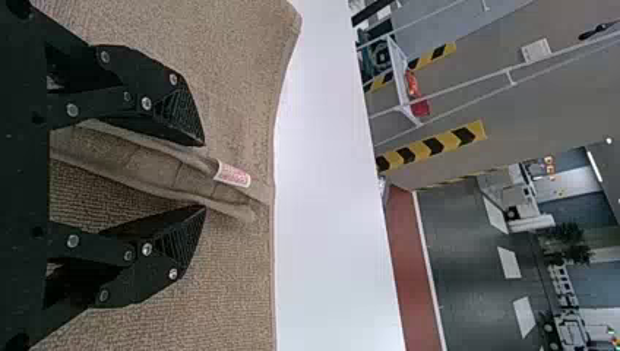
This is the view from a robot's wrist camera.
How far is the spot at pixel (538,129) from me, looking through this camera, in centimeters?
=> 186.8
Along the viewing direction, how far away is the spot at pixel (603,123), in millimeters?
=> 1862
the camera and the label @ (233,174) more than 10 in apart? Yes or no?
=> no
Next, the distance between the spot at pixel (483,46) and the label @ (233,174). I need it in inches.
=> 87.4
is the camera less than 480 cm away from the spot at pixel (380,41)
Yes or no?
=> yes
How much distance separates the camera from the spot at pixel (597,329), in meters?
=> 9.906
